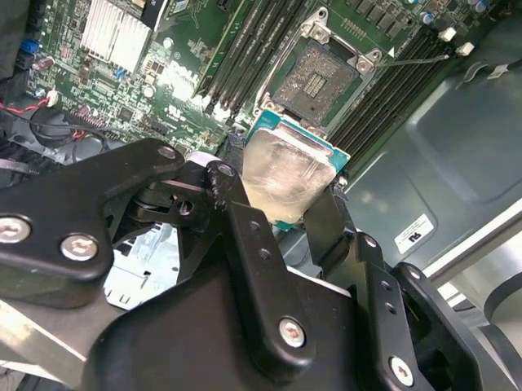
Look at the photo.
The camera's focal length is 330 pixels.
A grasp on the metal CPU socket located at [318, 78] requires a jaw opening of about 47 mm.
